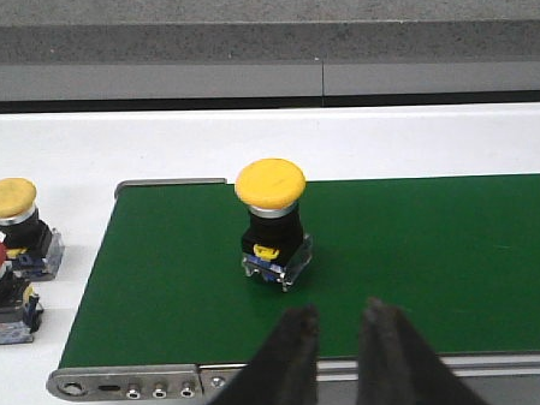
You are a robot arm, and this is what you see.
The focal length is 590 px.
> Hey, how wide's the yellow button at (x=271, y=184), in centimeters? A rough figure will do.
4
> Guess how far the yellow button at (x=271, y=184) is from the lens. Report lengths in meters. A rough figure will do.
0.32
